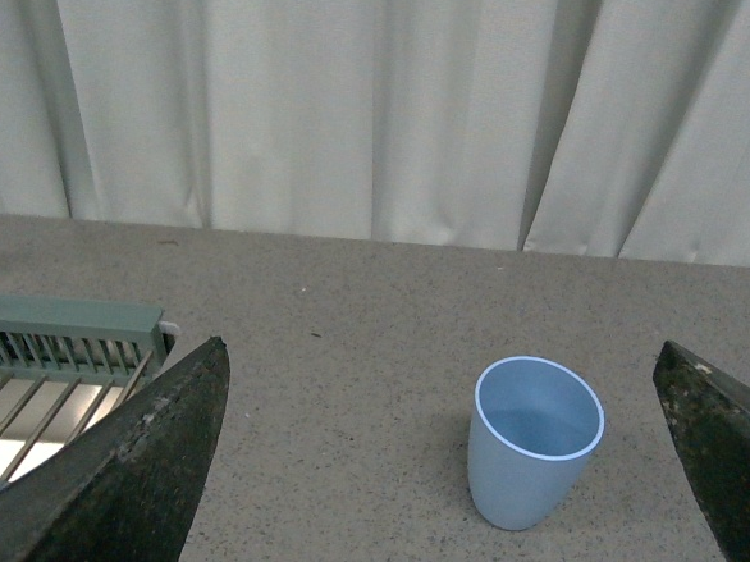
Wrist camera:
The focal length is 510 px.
Q1. need to line up on the blue cup at (x=538, y=421), how much each way
A: right: 9.6 cm and down: 21.0 cm
B: left: 9.6 cm and down: 21.0 cm
C: left: 9.6 cm and up: 21.0 cm
D: right: 9.6 cm and up: 21.0 cm
A1. A

